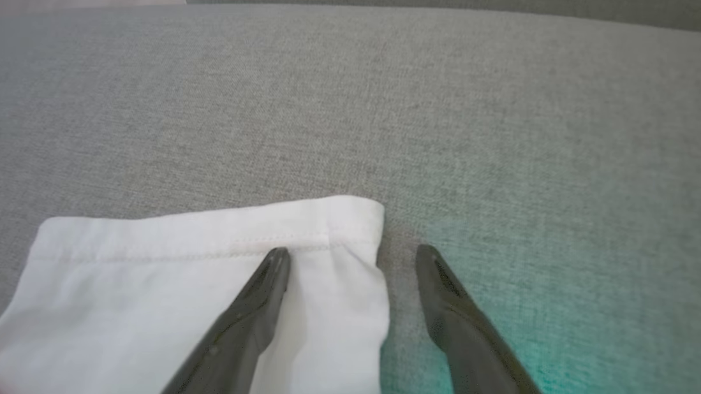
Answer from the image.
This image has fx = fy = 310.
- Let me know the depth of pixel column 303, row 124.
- 5.3 in
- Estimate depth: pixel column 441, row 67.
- 5.6 in
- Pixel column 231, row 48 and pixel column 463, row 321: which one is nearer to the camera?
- Pixel column 463, row 321
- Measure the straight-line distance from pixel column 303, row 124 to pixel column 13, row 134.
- 6.6 in
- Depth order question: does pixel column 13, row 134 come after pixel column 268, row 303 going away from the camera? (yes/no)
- Yes
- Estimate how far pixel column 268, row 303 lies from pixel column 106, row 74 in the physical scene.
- 7.0 in
